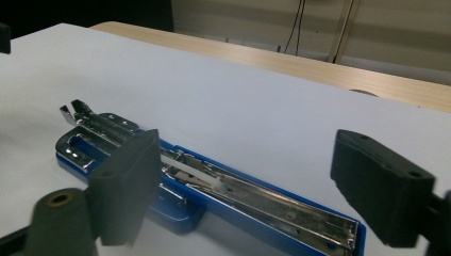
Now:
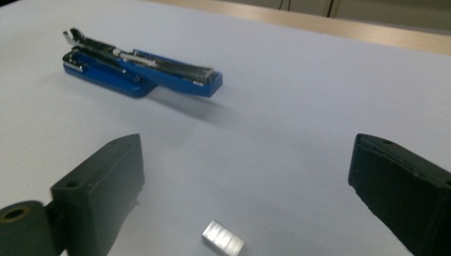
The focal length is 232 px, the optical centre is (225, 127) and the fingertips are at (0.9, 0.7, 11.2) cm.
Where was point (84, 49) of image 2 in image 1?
[91, 135]
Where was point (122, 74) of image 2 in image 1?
[161, 189]
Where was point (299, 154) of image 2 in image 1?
out of view
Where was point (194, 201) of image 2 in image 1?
out of view
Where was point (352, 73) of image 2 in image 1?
out of view
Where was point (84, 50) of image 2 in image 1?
[91, 136]
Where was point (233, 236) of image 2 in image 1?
out of view
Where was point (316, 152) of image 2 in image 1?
out of view
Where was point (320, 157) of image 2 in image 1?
out of view
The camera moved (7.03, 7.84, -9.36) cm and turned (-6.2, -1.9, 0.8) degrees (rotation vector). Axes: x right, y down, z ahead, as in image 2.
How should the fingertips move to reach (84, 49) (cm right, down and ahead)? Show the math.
Same point in image 1: (91, 135)
Lens distortion: small
With the camera's turn undone = (91, 135) rotated by (6.2, 1.9, -0.8) degrees = (101, 112)
Disparity in y = 112 - 49 = 63 px
Pixels from centre = 112 - 127 = -15 px
Depth = (focal length · move down - pixels from centre · move ahead) / disparity = (232 · 7.84 - (-15) · (-9.36)) / 63 = (1818.88 - 140.4) / 63 = 1678.48 / 63 = 26.6 cm
Right of the camera ≈ -16.3 cm
Down from the camera ≈ -9.1 cm
Offset = (right, down, depth) - fingertips = (-16.3, -9.1, 26.6) - (0.9, 0.7, 11.2) = (-17.2, -9.8, 15.4) cm
Is that point where the fingertips would close? no
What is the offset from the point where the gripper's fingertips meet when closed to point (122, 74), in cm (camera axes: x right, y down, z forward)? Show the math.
Same point in image 1: (161, 189)
Lens distortion: small
With the camera's turn undone = (161, 189) rotated by (6.2, 1.9, -0.8) degrees = (171, 163)
Disparity in y = 163 - 74 = 89 px
Pixels from centre = 163 - 127 = 36 px
Depth = (focal length · move down - pixels from centre · move ahead) / disparity = (232 · 7.84 - 36 · (-9.36)) / 89 = (1818.88 - (-336.96)) / 89 = 2155.84 / 89 = 24.2 cm
Right of the camera = (x - centre x) · depth / focal length = (122 - 225) · 24.2 / 232 = -10.7 cm
Down from the camera = (y - centre y) · depth / focal length = (74 - 127) · 24.2 / 232 = -5.5 cm
Offset = (right, down, depth) - fingertips = (-10.7, -5.5, 24.2) - (0.9, 0.7, 11.2) = (-11.6, -6.2, 13.0) cm
Is that point where the fingertips would close? no
